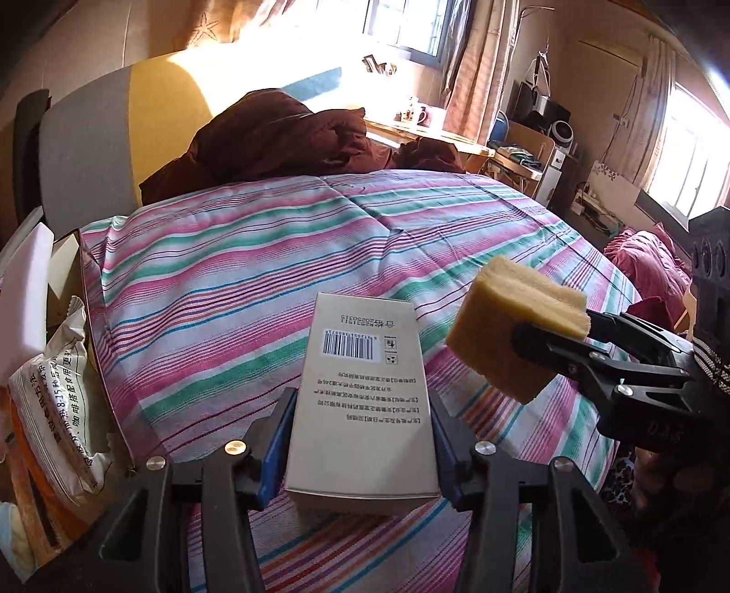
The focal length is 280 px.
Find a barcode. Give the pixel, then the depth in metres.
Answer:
(351, 346), 0.117 metres

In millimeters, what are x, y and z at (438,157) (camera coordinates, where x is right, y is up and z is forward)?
(186, 379, 561)

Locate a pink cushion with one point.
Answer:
[652,269]

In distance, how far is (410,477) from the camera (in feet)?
0.26

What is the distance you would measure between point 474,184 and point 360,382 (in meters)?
0.61

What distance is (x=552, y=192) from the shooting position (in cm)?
177.1

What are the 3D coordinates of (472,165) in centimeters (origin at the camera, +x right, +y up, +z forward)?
(52.6, 70.9, 108.1)

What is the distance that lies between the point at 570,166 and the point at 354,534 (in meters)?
2.98

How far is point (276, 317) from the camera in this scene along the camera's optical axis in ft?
0.63

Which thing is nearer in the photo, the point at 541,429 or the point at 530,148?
the point at 541,429

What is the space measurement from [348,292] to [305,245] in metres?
0.08

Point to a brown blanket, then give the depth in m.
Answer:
[283,136], 0.325 m

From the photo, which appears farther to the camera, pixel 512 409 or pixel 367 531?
pixel 512 409

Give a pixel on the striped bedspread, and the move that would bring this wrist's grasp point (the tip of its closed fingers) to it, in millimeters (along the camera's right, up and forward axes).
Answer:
[256,273], offset (-87, 73, 94)

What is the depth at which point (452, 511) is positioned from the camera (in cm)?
11.4

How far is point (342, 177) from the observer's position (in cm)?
41.6

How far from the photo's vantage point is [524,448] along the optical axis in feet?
0.47

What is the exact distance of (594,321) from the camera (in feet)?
0.47

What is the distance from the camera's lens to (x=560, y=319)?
4.67 inches

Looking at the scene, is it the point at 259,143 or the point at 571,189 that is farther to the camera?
the point at 571,189

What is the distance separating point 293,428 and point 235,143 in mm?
441

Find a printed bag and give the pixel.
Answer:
[59,402]
